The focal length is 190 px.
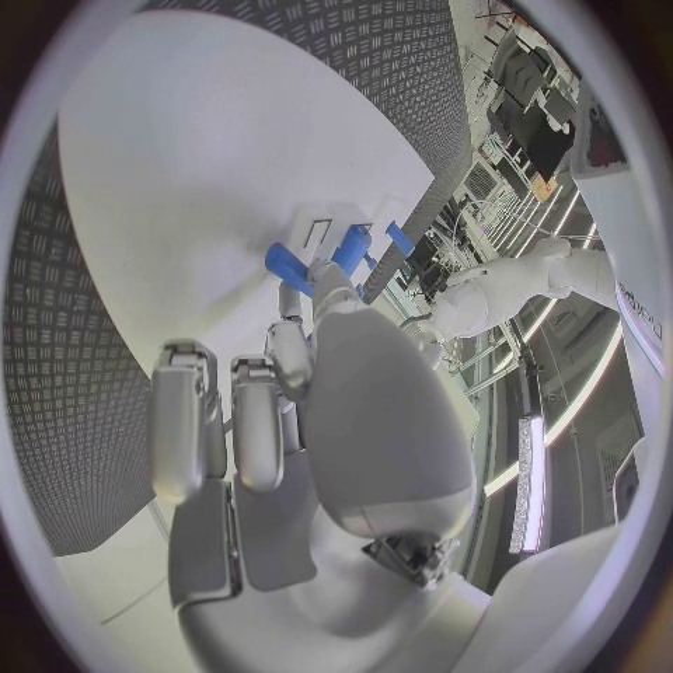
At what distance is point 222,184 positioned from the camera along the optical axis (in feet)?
0.198

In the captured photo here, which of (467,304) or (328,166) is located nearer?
(328,166)

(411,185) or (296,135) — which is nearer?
(296,135)

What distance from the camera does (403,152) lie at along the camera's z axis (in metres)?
0.138

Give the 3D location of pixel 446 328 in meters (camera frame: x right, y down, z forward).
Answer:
(0.223, -0.011, 0.325)

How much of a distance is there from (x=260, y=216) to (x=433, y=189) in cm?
37.4

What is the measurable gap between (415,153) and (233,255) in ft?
0.665

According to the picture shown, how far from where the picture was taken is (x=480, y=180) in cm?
158.5

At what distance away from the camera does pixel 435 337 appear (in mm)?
352

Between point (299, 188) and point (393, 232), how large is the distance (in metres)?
0.173

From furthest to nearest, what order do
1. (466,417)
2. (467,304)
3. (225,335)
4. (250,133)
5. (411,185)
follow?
(466,417) > (467,304) > (411,185) > (225,335) > (250,133)

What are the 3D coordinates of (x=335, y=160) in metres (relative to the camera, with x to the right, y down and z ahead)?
(0.003, -0.086, 0.096)

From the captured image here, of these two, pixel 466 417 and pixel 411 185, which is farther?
pixel 466 417

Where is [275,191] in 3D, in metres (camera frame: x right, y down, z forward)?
(-0.028, -0.059, 0.083)

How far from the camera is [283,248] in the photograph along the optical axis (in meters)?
0.111

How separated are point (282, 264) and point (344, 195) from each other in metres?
0.066

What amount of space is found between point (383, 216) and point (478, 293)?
24.3cm

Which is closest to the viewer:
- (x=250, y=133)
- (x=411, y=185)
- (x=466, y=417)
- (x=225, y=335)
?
(x=250, y=133)

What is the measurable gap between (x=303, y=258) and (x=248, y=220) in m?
0.051

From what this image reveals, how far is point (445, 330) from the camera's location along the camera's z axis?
12.89 inches

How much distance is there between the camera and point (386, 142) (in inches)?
4.43

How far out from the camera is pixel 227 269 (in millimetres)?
95

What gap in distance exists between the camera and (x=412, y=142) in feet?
0.452
